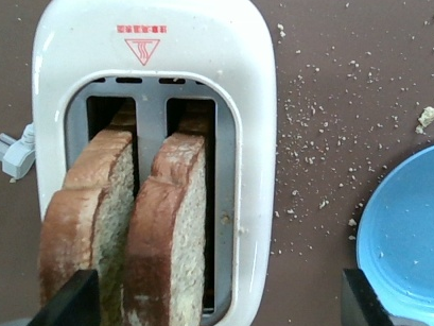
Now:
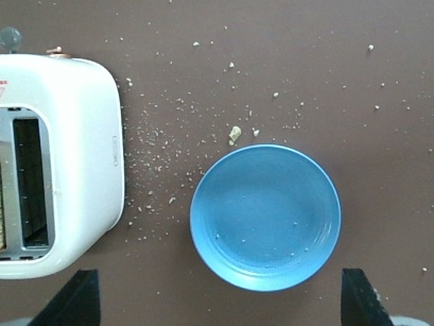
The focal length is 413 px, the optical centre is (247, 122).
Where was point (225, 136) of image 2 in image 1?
[411, 120]
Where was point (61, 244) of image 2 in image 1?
[240, 314]
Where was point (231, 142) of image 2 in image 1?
[420, 129]
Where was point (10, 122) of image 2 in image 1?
[162, 104]
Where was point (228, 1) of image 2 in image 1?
out of view
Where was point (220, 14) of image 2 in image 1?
out of view
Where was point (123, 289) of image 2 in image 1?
hidden
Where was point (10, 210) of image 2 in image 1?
hidden
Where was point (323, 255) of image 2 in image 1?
out of view
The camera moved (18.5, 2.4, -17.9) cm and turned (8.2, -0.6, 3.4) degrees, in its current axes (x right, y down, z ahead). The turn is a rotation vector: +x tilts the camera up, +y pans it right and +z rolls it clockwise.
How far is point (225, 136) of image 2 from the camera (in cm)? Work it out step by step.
Match in image 1: (411, 120)
Lens distortion: small
With the camera's turn undone = (411, 120) rotated by (-8.2, 0.6, -3.4) degrees = (419, 170)
Shift in x = 419 - 225 = 194 px
Pixels from centre = 419 - 247 = 172 px
Depth = (focal length · move right - pixels from centre · move ahead) / shift = (413 · 18.5 - 172 · (-17.9)) / 194 = (7640.5 - (-3078.8)) / 194 = 10719.3 / 194 = 55.3 cm
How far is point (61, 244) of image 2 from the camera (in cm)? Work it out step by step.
Match in image 1: (240, 314)
Lens distortion: small
With the camera's turn undone = (240, 314) rotated by (-8.2, 0.6, -3.4) degrees = (258, 391)
Shift in x = 258 - 61 = 197 px
Pixels from centre = 258 - 247 = 11 px
Depth = (focal length · move right - pixels from centre · move ahead) / shift = (413 · 18.5 - 11 · (-17.9)) / 197 = (7640.5 - (-196.9)) / 197 = 7837.4 / 197 = 39.8 cm
